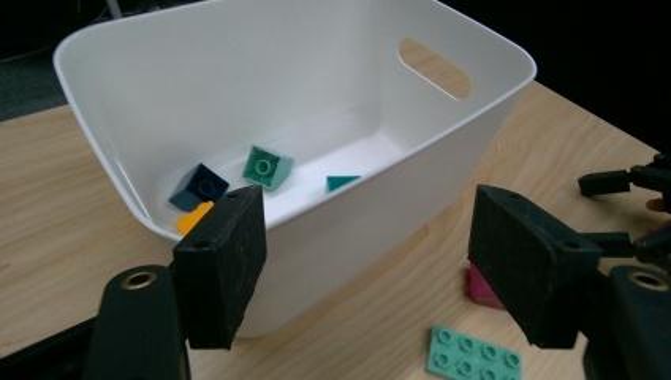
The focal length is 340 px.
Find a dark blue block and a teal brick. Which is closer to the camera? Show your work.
Dark blue block: at (203, 186), depth ≈ 29.0 cm
Teal brick: at (464, 358), depth ≈ 23.6 cm
Depths: 23.6 < 29.0
Answer: teal brick
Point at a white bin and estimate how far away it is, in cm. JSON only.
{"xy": [203, 79], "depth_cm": 26.5}
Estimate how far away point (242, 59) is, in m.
0.28
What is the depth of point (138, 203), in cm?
19.0
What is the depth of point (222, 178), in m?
0.32
